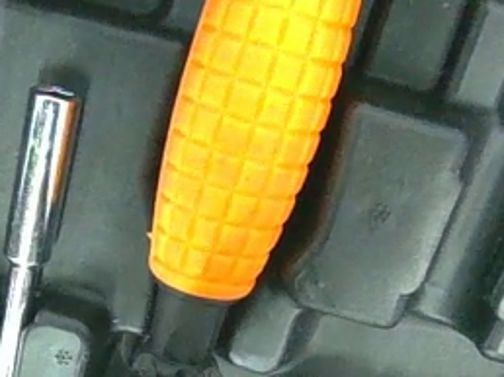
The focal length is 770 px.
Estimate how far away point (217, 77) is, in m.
0.13
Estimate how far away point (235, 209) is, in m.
0.13
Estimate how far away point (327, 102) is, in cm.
12.9
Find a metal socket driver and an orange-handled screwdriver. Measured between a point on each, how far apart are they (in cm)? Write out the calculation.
Metal socket driver: pixel (24, 280), depth ≈ 15.3 cm
Orange-handled screwdriver: pixel (252, 104), depth ≈ 12.5 cm
Offset across the image ≈ 5.1 cm
Depth offset = 15.3 - 12.5 = 2.8 cm
Total distance = √(offset across the image² + depth offset²) = √(5.1² + 2.8²) = 5.8 cm
